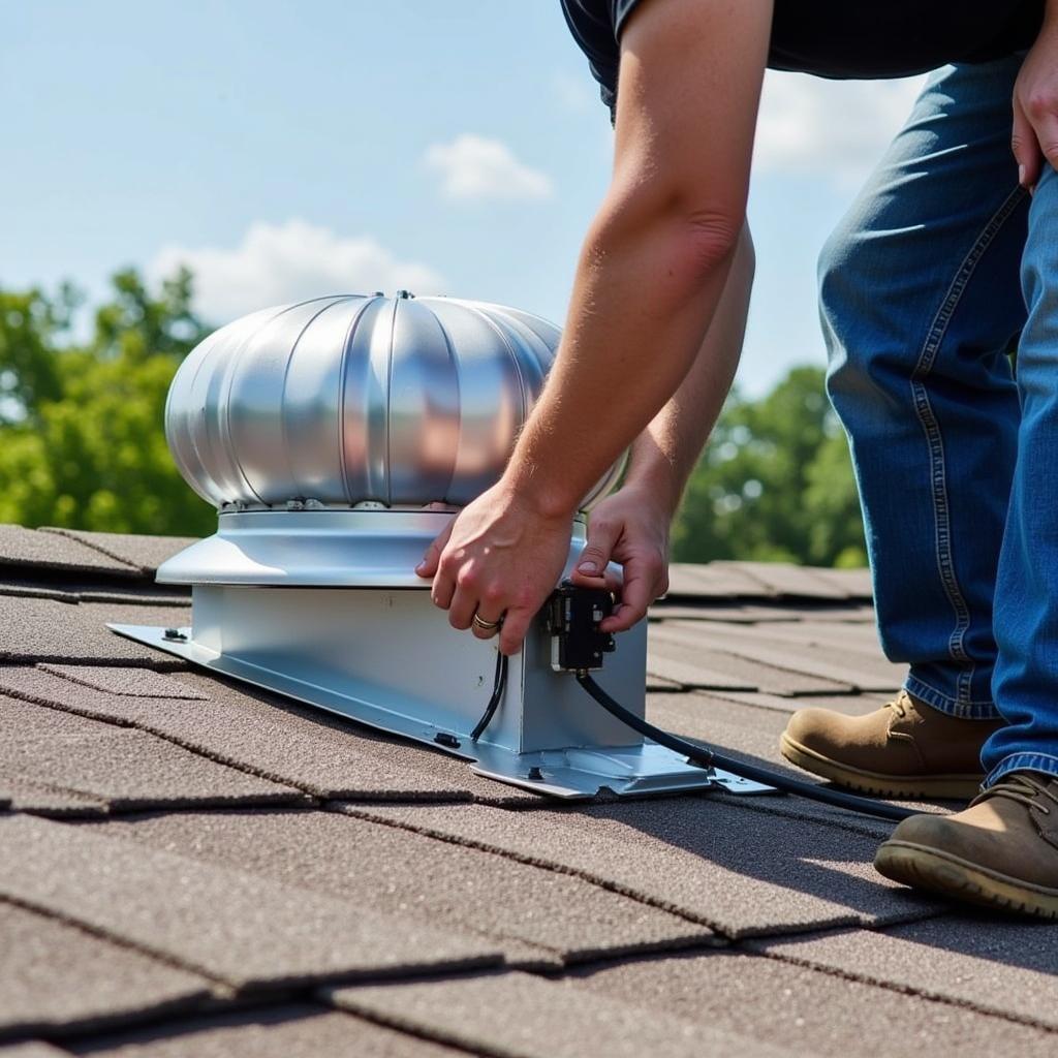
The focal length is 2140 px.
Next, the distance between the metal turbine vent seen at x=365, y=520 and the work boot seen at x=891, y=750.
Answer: 1.8ft
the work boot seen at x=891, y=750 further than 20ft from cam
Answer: No
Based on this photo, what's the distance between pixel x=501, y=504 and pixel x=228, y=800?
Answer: 1.1ft
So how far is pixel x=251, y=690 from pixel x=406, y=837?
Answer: 1.5ft
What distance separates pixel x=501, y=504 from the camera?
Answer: 5.8ft
